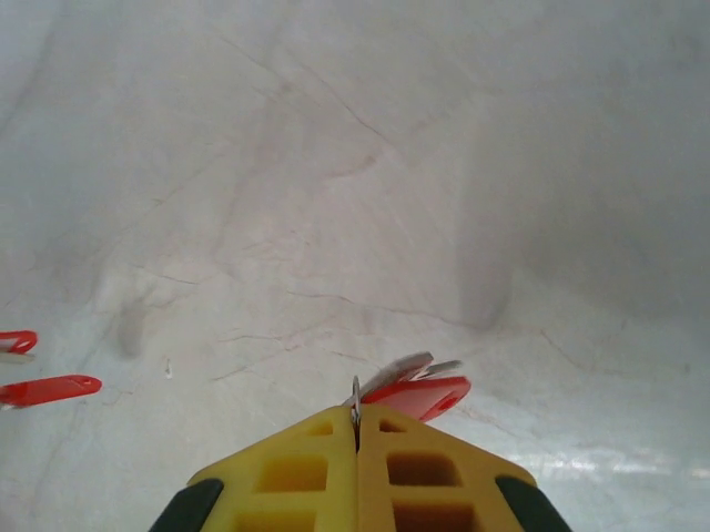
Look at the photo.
What depth does the camera see the point at (x=478, y=215) at? No need to be exact. ~15 cm
the depth at the point at (x=347, y=145)? No need to be exact. ~18 cm
Can you estimate how far the point at (x=478, y=215) is from the point at (x=324, y=164)? No need to be exact. ~7 cm
Along the viewing direction, how far away is the point at (x=350, y=425)? No need to be exact. ~8 cm
From the camera, how far is the point at (x=544, y=361)? No need to be exact. ~14 cm
What's the depth of the point at (x=343, y=449) in this frame? No need to be exact. ~7 cm
What's the distance from my viewpoint to the point at (x=639, y=490)? No need to be exact. ~13 cm
